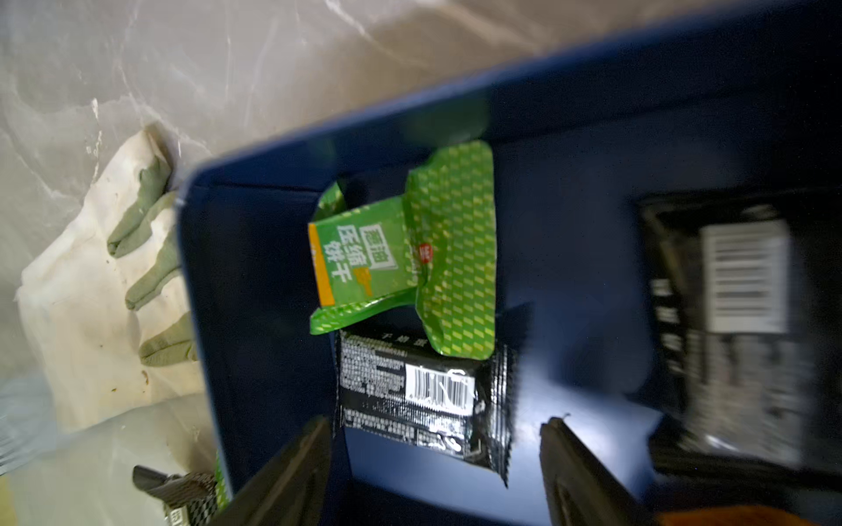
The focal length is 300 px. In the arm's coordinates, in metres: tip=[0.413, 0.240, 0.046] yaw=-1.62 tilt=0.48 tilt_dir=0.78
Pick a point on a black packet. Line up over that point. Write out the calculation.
Black packet: at (424, 399)
Going straight down, the gripper lands at: (446, 398)
Offset right in the picture ≈ -0.010 m
Offset up in the picture ≈ -0.002 m
Picture right, in the arm's axes = (cos(yaw), sin(yaw)) = (cos(-1.62), sin(-1.62)) = (-0.049, -0.999)
Picture up, in the arm's axes = (-sin(yaw), cos(yaw)) = (0.999, -0.049)
Move = offset right · picture right + offset up · picture up = -0.010 · (-0.049, -0.999) + (-0.002) · (0.999, -0.049) = (-0.002, 0.010) m
Target = tip + move = (0.413, 0.240) + (-0.002, 0.010) = (0.411, 0.250) m
Distance to move = √((-0.002)² + 0.010²) = 0.010 m
Lined up already (within 0.02 m)? 0.010 < 0.02, so yes
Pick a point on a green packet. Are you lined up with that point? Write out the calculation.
Green packet: at (365, 268)
Going straight down, the gripper lands at: (446, 398)
Offset right in the picture ≈ -0.030 m
Offset up in the picture ≈ 0.047 m
Picture right, in the arm's axes = (cos(yaw), sin(yaw)) = (cos(-1.62), sin(-1.62)) = (-0.049, -0.999)
Picture up, in the arm's axes = (-sin(yaw), cos(yaw)) = (0.999, -0.049)
Move = offset right · picture right + offset up · picture up = -0.030 · (-0.049, -0.999) + 0.047 · (0.999, -0.049) = (0.048, 0.028) m
Target = tip + move = (0.413, 0.240) + (0.048, 0.028) = (0.461, 0.268) m
Distance to move = √(0.048² + 0.028²) = 0.056 m
Lined up (within 0.02 m)? 0.056 ≥ 0.02, so no
